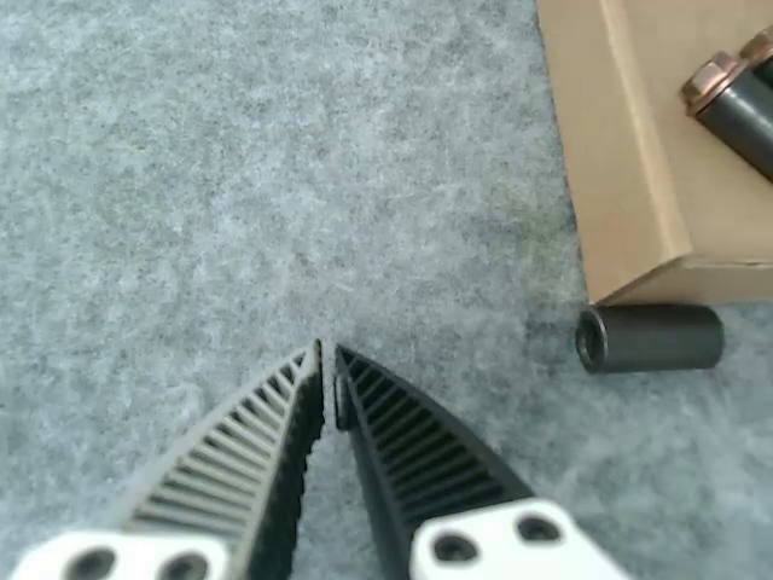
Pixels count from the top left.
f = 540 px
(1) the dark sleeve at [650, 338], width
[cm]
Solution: 1.6 centimeters
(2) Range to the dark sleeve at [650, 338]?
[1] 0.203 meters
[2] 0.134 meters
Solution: 2
